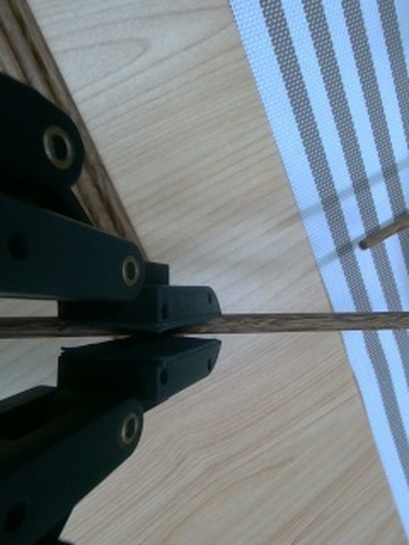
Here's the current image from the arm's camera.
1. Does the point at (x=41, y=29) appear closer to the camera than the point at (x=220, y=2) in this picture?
Yes
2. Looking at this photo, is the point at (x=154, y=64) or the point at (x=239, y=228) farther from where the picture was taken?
The point at (x=239, y=228)
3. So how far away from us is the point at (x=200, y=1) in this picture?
Approximately 16 cm
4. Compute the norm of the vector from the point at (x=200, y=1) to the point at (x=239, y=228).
Approximately 10 cm
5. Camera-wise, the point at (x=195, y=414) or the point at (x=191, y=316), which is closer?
The point at (x=191, y=316)
